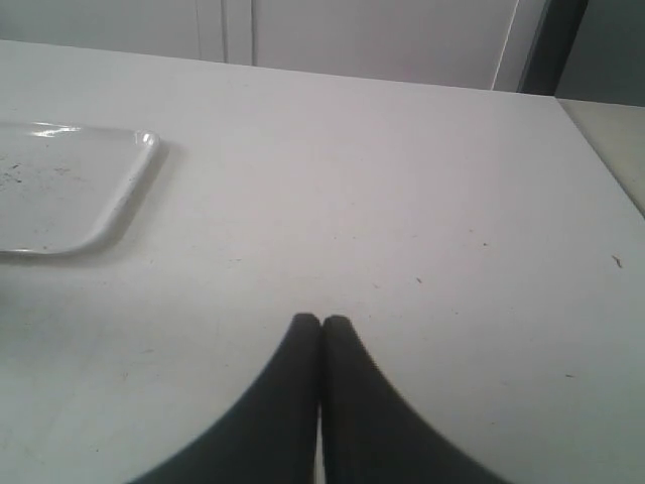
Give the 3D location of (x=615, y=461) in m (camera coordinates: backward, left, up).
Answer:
(-0.266, -0.156, -0.128)

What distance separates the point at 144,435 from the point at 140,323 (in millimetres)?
78

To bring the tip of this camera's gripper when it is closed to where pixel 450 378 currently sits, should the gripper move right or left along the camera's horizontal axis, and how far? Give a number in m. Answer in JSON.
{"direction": "right", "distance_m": 0.078}

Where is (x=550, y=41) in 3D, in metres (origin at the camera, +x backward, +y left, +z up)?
(-1.005, -0.460, 0.360)

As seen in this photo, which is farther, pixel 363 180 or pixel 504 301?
pixel 363 180

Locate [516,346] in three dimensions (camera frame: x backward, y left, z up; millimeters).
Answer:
(-324, -127, -81)

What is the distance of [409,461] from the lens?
6.4 centimetres

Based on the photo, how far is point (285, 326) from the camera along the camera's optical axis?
32.2cm

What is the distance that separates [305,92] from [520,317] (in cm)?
40.5

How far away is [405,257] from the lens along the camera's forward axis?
387 millimetres

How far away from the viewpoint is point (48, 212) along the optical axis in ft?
1.299

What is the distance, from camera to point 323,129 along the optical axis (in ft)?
1.825

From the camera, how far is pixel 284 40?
1.120 m

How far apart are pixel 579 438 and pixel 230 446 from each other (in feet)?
0.903

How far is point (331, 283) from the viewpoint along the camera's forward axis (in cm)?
35.7

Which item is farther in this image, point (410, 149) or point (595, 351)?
point (410, 149)

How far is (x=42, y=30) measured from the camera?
1171mm

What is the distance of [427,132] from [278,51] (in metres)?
0.671

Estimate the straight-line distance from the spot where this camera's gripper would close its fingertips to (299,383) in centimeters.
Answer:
3.6

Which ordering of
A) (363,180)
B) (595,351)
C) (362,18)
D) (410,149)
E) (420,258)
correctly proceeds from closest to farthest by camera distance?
(595,351), (420,258), (363,180), (410,149), (362,18)

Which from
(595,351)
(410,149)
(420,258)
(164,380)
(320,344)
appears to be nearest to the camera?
(320,344)

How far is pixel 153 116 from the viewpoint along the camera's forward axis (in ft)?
1.807

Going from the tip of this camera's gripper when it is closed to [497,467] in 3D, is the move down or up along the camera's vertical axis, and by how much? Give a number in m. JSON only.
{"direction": "down", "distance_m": 0.094}

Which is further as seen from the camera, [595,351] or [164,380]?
[595,351]

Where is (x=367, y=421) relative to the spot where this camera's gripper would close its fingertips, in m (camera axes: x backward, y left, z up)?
(0.046, -0.007, 0.002)

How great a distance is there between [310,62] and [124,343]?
0.951 meters

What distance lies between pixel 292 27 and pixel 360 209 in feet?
2.600
